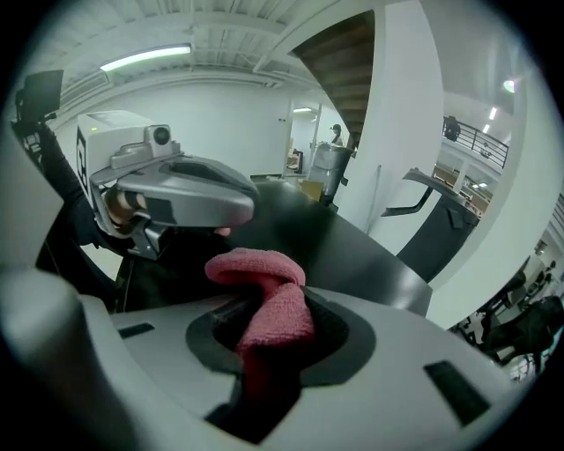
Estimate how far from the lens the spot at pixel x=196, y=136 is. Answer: 224.0 cm.
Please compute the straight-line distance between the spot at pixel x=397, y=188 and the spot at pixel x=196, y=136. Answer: 344.9 cm.
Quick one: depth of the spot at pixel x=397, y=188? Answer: 91.6 cm.
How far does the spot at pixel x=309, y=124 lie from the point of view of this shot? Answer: 313.3 cm.
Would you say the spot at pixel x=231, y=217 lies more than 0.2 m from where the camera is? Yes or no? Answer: No.
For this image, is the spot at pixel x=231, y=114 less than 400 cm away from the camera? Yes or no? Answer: Yes.
